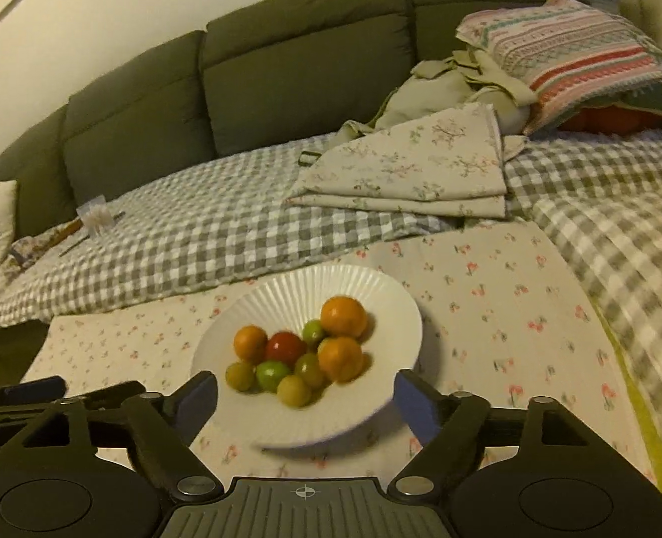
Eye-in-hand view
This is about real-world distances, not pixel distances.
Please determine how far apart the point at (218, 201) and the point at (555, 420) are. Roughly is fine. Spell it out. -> Sixty-one centimetres.
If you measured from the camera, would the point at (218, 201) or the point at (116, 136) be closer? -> The point at (218, 201).
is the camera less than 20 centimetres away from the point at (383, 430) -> No.
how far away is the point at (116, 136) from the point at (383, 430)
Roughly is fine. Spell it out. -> One hundred thirteen centimetres.
